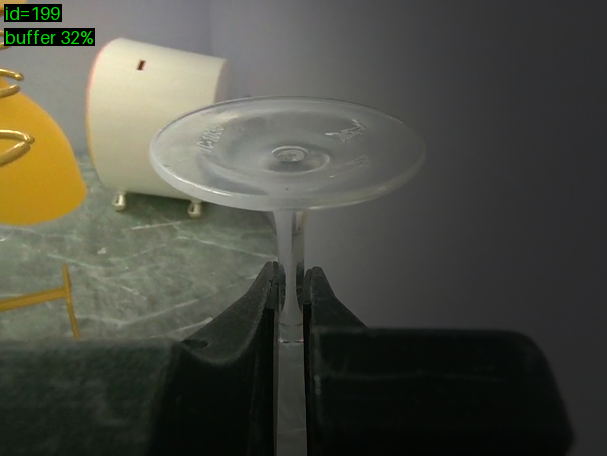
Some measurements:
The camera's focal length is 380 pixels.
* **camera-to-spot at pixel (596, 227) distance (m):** 0.230
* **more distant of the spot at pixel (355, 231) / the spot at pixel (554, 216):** spot at pixel (355, 231)
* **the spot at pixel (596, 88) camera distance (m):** 0.218
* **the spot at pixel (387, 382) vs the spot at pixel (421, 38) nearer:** spot at pixel (387, 382)
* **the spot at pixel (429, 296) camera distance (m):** 0.373
